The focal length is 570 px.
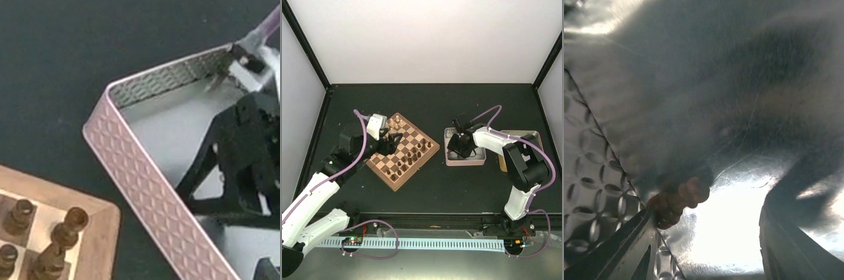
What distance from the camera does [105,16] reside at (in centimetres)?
53.6

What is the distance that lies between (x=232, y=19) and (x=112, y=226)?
31.2 centimetres

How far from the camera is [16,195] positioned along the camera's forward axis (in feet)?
1.197

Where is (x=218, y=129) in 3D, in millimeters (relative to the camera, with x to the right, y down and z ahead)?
(48, -7, 373)

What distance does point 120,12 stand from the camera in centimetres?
54.8

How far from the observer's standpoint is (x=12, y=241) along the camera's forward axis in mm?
347

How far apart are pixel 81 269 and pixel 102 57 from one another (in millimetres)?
212

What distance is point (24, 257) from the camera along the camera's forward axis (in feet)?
1.131

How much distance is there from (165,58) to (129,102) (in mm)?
82

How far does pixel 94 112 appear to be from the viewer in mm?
430

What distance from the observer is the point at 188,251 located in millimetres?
392

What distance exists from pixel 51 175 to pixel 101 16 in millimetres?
189

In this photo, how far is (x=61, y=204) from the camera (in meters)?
0.376

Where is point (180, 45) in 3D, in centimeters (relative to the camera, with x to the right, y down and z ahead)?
(3.7, -9.0, 55.1)

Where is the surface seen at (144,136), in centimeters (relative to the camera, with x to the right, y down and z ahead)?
(0.3, -0.3, 46.8)

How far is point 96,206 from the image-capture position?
387 millimetres
